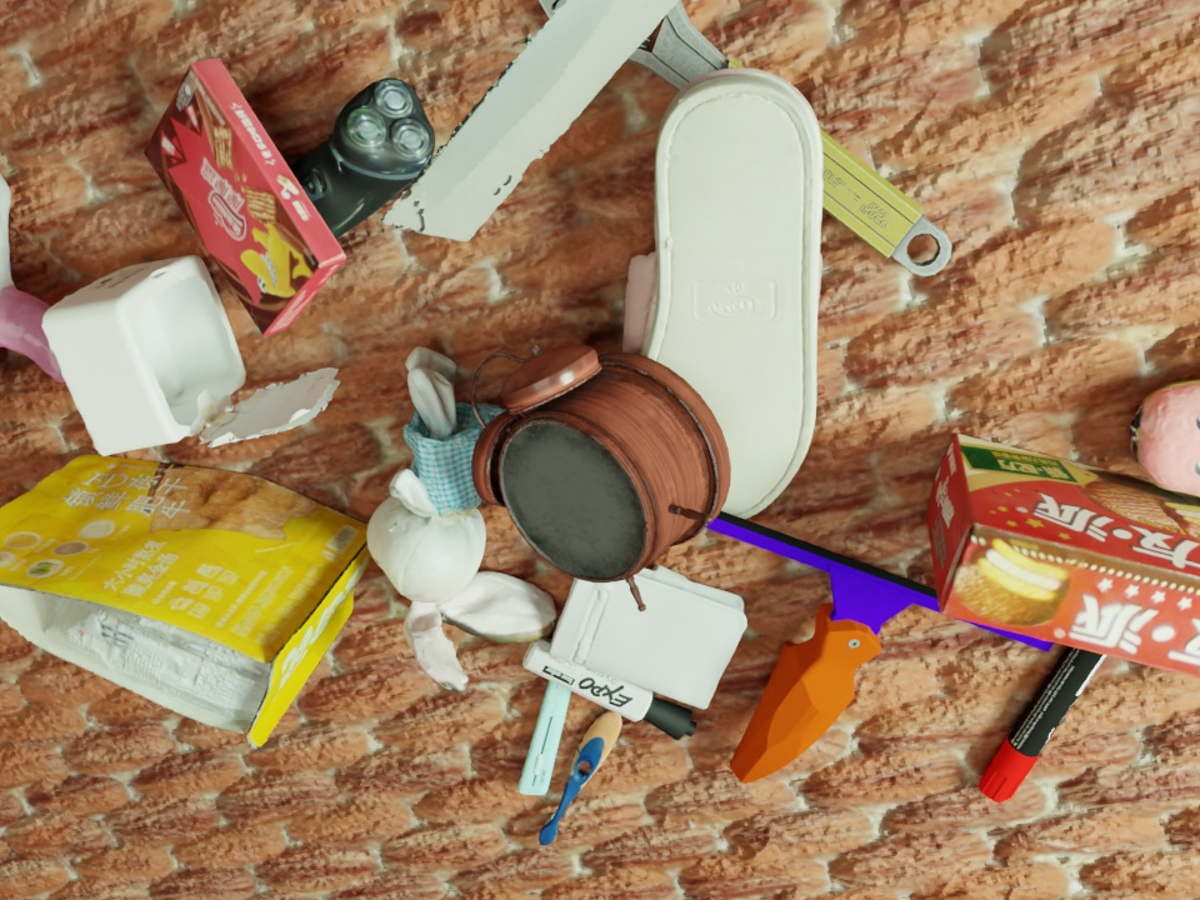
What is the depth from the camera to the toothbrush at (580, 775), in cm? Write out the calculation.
Edge pixels: (616, 713), (539, 841)
Real size parallel to the image plane ≈ 10.8 cm
Size in the image = sqrt((616 - 539)^2 + (841 - 713)^2) = 149 px
Focal length ≈ 1150 px
Depth = focal length * real size / size in the image = 1150 * 10.8 / 149 = 83.4 cm
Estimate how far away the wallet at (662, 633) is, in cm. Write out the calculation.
Edge pixels: (566, 598), (732, 658)
Real size parallel to the image plane ≈ 11.4 cm
Size in the image = sqrt((732 - 566)^2 + (658 - 598)^2) = 177 px
Depth = focal length * real size / size in the image = 1150 * 11.4 / 177 = 74.1 cm
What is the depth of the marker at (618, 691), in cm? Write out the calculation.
Edge pixels: (526, 652), (692, 732)
Real size parallel to the image plane ≈ 12.5 cm
Size in the image = sqrt((692 - 526)^2 + (732 - 652)^2) = 184 px
Depth = focal length * real size / size in the image = 1150 * 12.5 / 184 = 78.1 cm
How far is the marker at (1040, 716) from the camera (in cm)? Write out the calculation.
Edge pixels: (1087, 651), (988, 798)
Real size parallel to the image plane ≈ 11.1 cm
Size in the image = sqrt((1087 - 988)^2 + (798 - 651)^2) = 177 px
Depth = focal length * real size / size in the image = 1150 * 11.1 / 177 = 72.1 cm
